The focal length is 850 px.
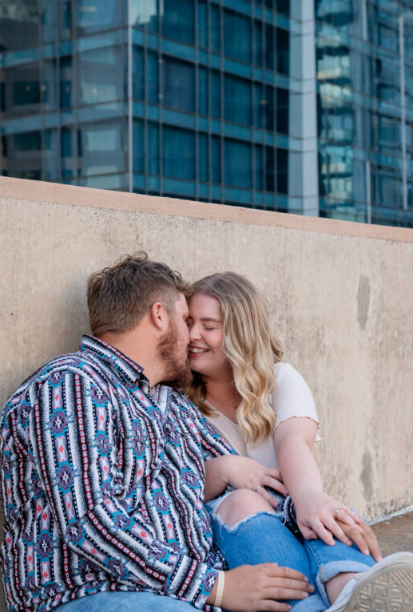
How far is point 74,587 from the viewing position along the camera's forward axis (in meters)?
2.39

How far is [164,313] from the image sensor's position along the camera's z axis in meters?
2.89

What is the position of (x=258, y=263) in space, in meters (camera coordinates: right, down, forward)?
(0.25, -0.20, 4.10)

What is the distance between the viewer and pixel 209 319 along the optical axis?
3196 mm

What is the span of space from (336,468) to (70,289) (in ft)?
6.68

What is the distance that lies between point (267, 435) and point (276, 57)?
31.5 metres

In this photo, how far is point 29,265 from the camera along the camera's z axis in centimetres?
305

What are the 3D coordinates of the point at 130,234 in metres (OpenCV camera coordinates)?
(-0.30, -0.29, 3.43)

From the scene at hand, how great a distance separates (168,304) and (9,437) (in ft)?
2.35

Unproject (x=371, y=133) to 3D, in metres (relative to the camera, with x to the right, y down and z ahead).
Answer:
(6.97, -7.26, 36.21)

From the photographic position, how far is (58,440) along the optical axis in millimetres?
2362

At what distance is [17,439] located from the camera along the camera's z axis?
8.20ft

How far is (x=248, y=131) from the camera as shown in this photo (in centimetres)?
3152

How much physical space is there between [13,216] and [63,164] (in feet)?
87.7

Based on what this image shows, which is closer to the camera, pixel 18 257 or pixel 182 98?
pixel 18 257

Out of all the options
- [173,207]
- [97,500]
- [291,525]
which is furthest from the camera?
[173,207]

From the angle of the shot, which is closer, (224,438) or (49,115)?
(224,438)

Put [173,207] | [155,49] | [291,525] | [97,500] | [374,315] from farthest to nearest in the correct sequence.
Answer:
[155,49], [374,315], [173,207], [291,525], [97,500]

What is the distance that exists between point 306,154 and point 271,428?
31444 mm

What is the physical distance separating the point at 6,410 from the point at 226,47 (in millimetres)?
29730

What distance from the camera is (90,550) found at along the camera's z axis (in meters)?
2.32

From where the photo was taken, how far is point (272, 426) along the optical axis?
319cm

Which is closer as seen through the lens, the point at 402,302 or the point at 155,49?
the point at 402,302
